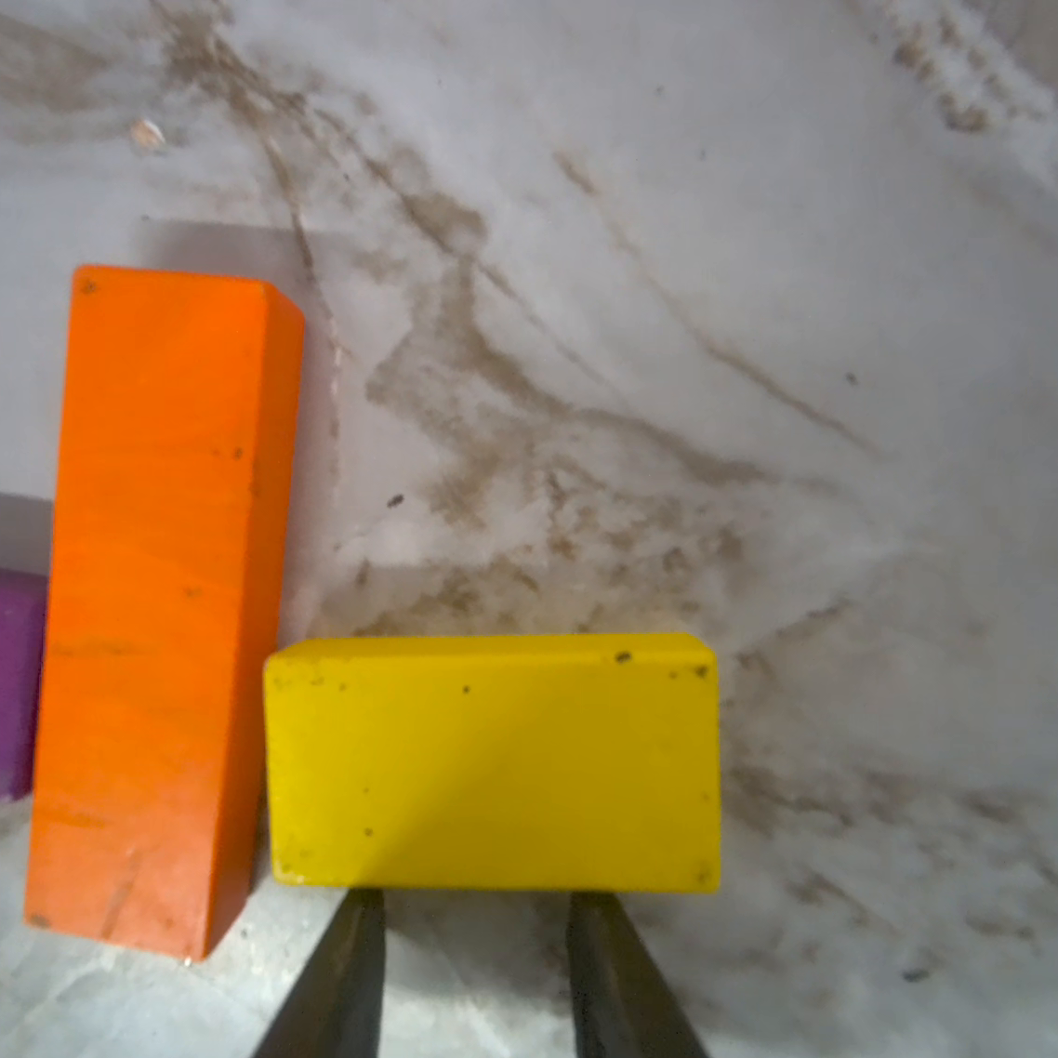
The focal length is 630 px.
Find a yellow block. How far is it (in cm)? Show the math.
Location: (507, 760)
Edges: (268, 768), (718, 762)
Apparent size = √((718 − 268)² + (768 − 762)²) = 450 px
Physical size ≈ 6.0 cm
Distance from the camera = focal length × physical size ÷ apparent size = 630 × 6.0 ÷ 450 = 8.4 cm
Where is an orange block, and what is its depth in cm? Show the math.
Location: (185, 346)
Edges: (134, 945), (191, 275)
Apparent size = √((191 − 134)² + (945 − 275)²) = 672 px
Physical size ≈ 8.7 cm
Distance from the camera = focal length × physical size ÷ apparent size = 630 × 8.7 ÷ 672 = 8.2 cm
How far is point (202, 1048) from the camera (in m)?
0.10
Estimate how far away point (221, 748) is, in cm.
8.6
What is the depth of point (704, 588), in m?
0.09
